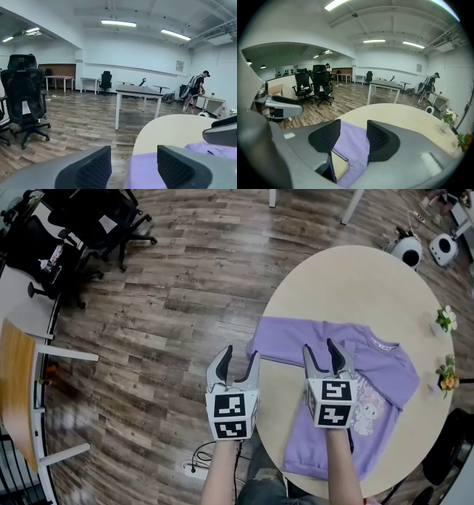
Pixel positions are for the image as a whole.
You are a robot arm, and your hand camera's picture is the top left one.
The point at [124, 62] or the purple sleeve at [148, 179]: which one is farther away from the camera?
the point at [124, 62]

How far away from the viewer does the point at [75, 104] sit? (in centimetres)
approximately 288.0 cm

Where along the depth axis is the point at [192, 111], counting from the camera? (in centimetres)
approximately 256.9 cm

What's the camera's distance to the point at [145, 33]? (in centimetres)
approximately 380.7 cm

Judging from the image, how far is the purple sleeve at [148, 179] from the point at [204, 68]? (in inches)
approximately 193.8 in

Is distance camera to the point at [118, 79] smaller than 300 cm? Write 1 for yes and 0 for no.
0

